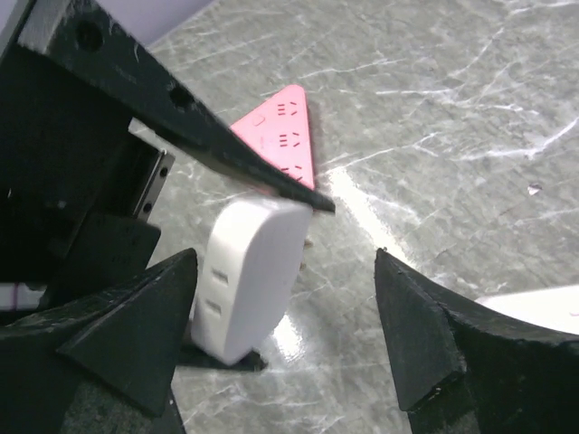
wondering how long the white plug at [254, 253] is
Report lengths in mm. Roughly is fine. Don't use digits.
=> sixty-six millimetres
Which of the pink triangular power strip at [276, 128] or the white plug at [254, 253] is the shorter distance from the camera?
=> the white plug
